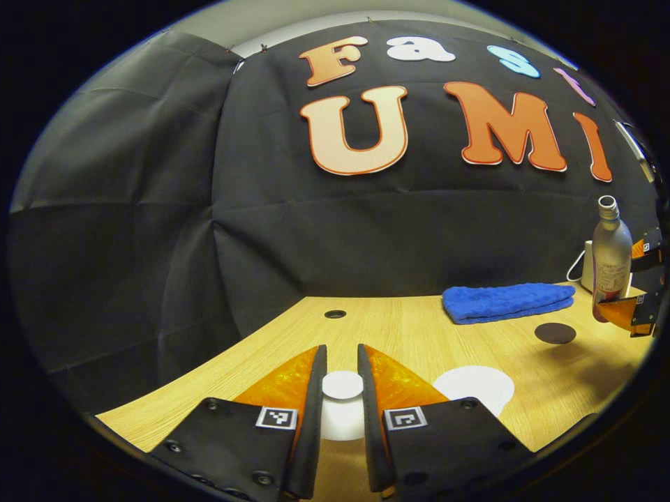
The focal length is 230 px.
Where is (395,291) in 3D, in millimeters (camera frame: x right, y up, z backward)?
(179, -138, -637)

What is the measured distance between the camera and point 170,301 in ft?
1.56

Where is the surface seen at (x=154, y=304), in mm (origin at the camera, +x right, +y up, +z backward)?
(-469, -154, -423)

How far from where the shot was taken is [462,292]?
518 mm

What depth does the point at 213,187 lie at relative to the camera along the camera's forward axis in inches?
25.99

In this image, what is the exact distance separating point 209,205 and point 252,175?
0.600 ft

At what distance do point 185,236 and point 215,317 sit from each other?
12.05 inches

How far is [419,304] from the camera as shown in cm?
56.8

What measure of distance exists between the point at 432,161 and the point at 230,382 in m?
0.70

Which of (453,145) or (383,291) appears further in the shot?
(383,291)

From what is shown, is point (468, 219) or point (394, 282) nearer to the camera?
point (468, 219)

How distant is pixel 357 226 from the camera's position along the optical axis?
60.9 centimetres

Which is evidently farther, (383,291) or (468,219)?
(383,291)

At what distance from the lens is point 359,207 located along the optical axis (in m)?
0.59

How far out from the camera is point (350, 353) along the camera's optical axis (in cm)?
35.7

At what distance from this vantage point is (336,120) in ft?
1.81

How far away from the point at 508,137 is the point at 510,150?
0.05 meters

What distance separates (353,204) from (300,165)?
20.8cm

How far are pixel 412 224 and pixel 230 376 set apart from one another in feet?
1.86

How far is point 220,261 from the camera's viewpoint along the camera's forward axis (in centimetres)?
68.0

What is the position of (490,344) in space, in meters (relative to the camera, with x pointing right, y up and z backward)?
(0.281, -0.190, -0.297)
